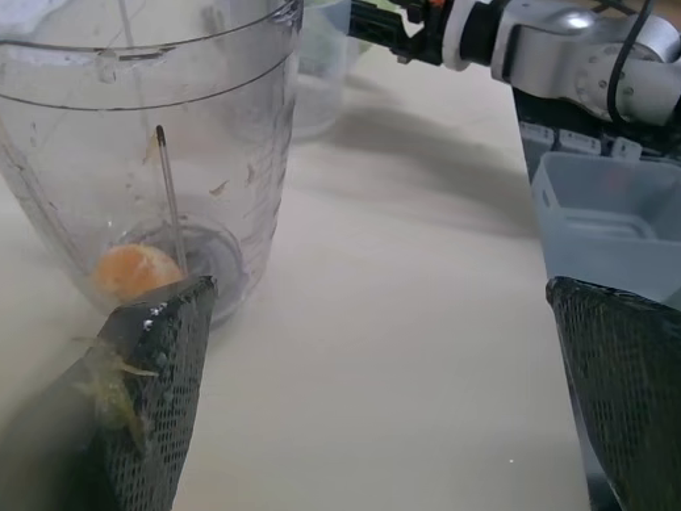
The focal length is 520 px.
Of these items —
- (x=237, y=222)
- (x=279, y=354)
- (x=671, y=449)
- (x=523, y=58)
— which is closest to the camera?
(x=671, y=449)

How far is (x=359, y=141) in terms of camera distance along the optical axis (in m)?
0.420

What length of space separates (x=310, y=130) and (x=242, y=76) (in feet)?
0.887

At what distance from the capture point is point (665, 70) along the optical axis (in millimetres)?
309

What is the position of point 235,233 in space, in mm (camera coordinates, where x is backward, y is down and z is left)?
(-227, -10, 46)

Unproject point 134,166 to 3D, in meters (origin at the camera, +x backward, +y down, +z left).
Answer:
(-0.162, -0.028, 0.065)

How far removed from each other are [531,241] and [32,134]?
31.6cm

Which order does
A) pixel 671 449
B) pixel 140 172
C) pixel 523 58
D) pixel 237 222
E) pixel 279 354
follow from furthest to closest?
pixel 523 58
pixel 279 354
pixel 237 222
pixel 140 172
pixel 671 449

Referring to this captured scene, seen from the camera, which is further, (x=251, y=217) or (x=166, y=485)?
(x=251, y=217)

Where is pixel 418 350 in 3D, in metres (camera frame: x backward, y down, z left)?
(-0.293, 0.054, -0.044)

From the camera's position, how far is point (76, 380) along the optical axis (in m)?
0.060

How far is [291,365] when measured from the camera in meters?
0.278

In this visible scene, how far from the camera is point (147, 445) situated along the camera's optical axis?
63mm

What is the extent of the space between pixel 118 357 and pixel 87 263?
168mm

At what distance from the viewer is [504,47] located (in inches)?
14.17

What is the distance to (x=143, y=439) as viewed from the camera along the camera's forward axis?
0.204 feet

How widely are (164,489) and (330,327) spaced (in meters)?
0.228

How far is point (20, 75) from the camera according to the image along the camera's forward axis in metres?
0.131

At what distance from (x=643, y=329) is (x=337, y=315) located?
0.774ft

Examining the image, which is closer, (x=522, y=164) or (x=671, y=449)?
(x=671, y=449)

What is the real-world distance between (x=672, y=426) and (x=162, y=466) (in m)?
0.066

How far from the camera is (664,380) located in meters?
0.067

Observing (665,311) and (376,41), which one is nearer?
(665,311)
